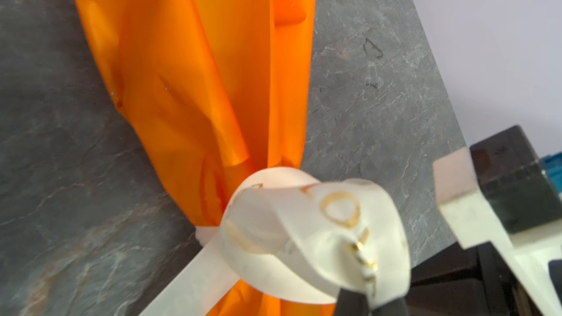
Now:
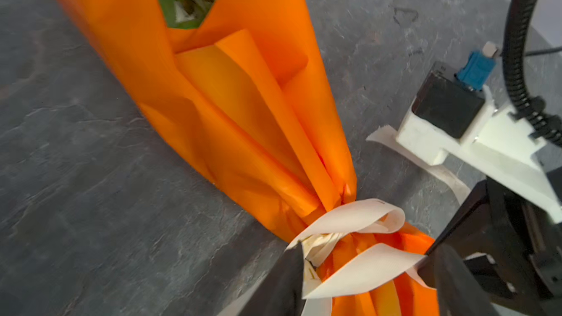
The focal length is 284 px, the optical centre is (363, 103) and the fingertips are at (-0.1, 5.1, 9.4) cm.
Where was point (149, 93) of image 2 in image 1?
out of view
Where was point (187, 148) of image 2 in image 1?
[107, 27]
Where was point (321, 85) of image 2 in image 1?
[307, 52]
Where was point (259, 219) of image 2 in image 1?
[158, 167]
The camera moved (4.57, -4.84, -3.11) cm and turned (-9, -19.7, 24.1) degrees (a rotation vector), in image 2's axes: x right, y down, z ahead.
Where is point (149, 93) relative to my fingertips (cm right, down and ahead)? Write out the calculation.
Match in image 1: out of view, so can't triangulate
Depth ≈ 19.5 cm
Right of the camera = (x - centre x) × depth / focal length = (149 - 363) × 19.5 / 284 = -14.7 cm
Down from the camera = (y - centre y) × depth / focal length = (93 - 103) × 19.5 / 284 = -0.7 cm
Offset = (right, down, depth) - fingertips = (-14.7, -0.7, 19.5) - (-0.1, 5.1, 9.4) = (-14.6, -5.8, 10.1) cm
Is that point where the fingertips would close? no
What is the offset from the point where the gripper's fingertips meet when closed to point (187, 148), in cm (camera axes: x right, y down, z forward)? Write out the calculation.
Match in image 1: (107, 27)
Lens distortion: small, but non-square pixels can throw off triangulation
Depth ≈ 22.1 cm
Right of the camera ≈ -13.7 cm
Down from the camera ≈ 3.3 cm
Offset = (right, down, depth) - fingertips = (-13.7, 3.3, 22.1) - (-0.1, 5.1, 9.4) = (-13.6, -1.8, 12.7) cm
Is that point where the fingertips would close? no
